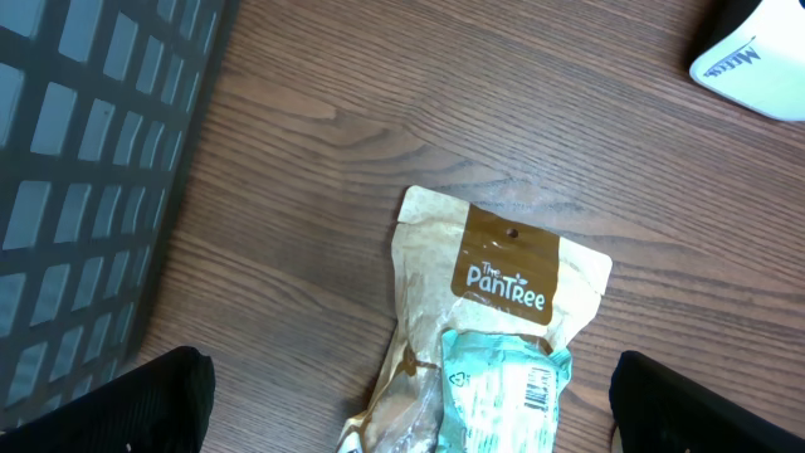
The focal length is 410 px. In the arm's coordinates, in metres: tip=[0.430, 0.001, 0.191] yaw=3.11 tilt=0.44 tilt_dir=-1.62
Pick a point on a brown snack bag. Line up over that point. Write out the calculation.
Brown snack bag: pixel (493, 277)
Spot straight below the gripper: (398, 276)
Gap right in the image ≈ 0.060 m
Gap up in the image ≈ 0.002 m
Image right, in the arm's axes = (cos(yaw), sin(yaw)) = (cos(3.11), sin(3.11)) = (-1.000, 0.032)
Image up, in the arm's axes = (-sin(yaw), cos(yaw)) = (-0.032, -1.000)
Move = gap right × image right + gap up × image up = 0.060 × (-1.000, 0.032) + 0.002 × (-0.032, -1.000) = (-0.060, 0.000) m
New position = tip + move = (0.430, 0.001) + (-0.060, 0.000) = (0.370, 0.001) m
Length of the move = √((-0.060)² + 0.000²) = 0.060 m
Already lined up (within 0.02 m)? 0.060 ≥ 0.02, so no
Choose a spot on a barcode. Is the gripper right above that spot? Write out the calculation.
Barcode: pixel (537, 389)
Spot straight below the gripper: (398, 276)
Gap right in the image ≈ 0.081 m
Gap up in the image ≈ -0.060 m
Image right, in the arm's axes = (cos(yaw), sin(yaw)) = (cos(3.11), sin(3.11)) = (-1.000, 0.032)
Image up, in the arm's axes = (-sin(yaw), cos(yaw)) = (-0.032, -1.000)
Move = gap right × image right + gap up × image up = 0.081 × (-1.000, 0.032) + (-0.060) × (-0.032, -1.000) = (-0.079, 0.063) m
New position = tip + move = (0.430, 0.001) + (-0.079, 0.063) = (0.351, 0.064) m
Length of the move = √((-0.079)² + 0.063²) = 0.101 m
Lined up (within 0.02 m)? 0.101 ≥ 0.02, so no
